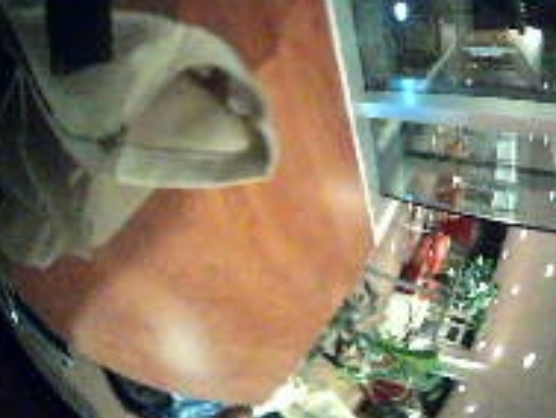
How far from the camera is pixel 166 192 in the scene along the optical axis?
0.814ft

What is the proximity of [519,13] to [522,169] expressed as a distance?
63.7 cm

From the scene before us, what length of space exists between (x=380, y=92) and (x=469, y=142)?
0.444 metres

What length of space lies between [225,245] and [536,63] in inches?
36.45

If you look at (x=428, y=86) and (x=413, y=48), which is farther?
(x=428, y=86)

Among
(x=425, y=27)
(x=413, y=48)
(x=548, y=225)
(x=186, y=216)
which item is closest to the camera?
(x=186, y=216)

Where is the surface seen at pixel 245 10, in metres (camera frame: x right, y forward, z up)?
(-0.059, 0.201, 0.225)

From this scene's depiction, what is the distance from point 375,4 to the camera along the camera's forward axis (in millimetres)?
506

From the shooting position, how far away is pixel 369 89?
802 millimetres

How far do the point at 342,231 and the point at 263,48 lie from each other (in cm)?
42.7

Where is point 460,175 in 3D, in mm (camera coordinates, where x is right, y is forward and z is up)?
(813, 784, 93)

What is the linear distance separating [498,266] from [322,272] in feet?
19.170

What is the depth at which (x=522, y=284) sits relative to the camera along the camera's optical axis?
3118 mm

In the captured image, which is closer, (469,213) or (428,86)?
(428,86)

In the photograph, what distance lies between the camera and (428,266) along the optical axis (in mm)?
3999

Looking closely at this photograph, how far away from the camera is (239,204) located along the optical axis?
316 mm

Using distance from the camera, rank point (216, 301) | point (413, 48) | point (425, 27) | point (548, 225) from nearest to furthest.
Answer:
point (216, 301)
point (425, 27)
point (413, 48)
point (548, 225)

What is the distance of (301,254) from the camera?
0.449m

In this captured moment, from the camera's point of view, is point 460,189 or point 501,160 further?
point 460,189

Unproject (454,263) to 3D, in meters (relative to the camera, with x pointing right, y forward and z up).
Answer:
(3.436, 3.807, -1.455)

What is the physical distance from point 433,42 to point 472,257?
16.771 feet

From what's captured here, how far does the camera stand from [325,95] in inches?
13.43

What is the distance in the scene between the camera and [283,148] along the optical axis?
329 mm
